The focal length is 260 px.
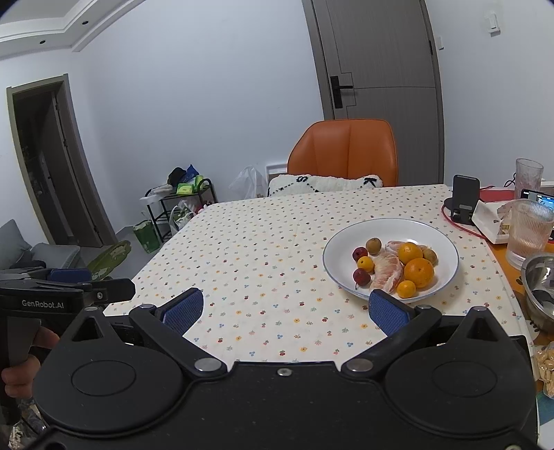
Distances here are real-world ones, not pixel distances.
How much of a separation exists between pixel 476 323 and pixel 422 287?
10.77 inches

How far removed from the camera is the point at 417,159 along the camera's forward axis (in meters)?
1.697

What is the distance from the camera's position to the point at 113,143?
6.934 feet

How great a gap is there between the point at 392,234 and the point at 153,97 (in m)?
2.250

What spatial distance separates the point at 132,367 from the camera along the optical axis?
48mm

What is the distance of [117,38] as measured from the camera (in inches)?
60.93

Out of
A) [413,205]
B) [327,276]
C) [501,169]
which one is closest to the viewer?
[327,276]

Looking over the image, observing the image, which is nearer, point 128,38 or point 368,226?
point 368,226

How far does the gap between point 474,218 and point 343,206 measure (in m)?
0.308

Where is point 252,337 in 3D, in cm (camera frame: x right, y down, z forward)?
(-4.3, 14.2, 31.5)

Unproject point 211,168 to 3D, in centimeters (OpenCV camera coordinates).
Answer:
(-61.4, -50.7, 207.4)

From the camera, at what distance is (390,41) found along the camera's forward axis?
1322mm

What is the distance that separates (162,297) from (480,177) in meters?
1.523

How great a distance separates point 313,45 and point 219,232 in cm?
157.4

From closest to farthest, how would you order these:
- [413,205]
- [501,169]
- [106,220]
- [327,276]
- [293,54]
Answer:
1. [327,276]
2. [413,205]
3. [501,169]
4. [293,54]
5. [106,220]

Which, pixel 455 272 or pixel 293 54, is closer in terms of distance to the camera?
pixel 455 272

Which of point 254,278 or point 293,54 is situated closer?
point 254,278

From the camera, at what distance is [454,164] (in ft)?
4.728

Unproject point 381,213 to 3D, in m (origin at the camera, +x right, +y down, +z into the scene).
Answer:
(0.210, -0.034, 0.540)

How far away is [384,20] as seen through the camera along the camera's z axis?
1249 mm

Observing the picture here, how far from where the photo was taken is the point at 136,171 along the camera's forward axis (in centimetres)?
222.3

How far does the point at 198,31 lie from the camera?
150.6cm

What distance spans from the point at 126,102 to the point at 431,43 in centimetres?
259.6
